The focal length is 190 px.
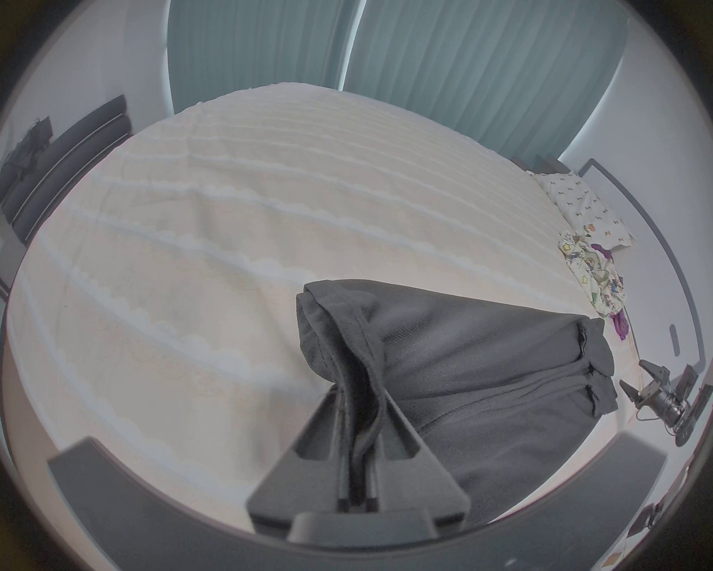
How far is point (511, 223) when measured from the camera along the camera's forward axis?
1.053 feet

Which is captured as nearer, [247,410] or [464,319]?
[247,410]

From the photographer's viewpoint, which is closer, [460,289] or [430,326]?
[430,326]

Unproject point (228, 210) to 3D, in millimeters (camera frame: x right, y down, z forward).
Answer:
(-126, -75, 162)

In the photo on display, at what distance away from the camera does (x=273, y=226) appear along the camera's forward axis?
0.539 feet

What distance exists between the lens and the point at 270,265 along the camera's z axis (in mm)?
144

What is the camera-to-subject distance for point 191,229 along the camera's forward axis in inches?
5.53

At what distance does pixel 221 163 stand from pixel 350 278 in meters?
0.242

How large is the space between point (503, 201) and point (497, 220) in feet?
0.493

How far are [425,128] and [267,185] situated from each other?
0.730 metres

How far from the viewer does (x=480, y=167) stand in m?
0.492

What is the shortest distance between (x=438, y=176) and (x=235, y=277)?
14.86 inches

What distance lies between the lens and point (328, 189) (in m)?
0.213

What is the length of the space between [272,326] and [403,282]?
113 mm

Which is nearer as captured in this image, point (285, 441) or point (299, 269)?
point (285, 441)

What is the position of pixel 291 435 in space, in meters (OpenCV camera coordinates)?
(-0.037, 0.087, 0.092)

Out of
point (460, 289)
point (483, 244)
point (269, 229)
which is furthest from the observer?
point (483, 244)

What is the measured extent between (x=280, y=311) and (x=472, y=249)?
9.30 inches

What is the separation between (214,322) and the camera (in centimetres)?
11.2

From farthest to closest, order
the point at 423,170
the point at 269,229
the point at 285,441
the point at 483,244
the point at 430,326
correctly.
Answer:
the point at 423,170, the point at 483,244, the point at 269,229, the point at 430,326, the point at 285,441

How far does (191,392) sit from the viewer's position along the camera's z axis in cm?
8.6

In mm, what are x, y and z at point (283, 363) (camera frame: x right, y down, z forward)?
(-45, 49, 112)

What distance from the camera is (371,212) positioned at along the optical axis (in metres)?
0.208
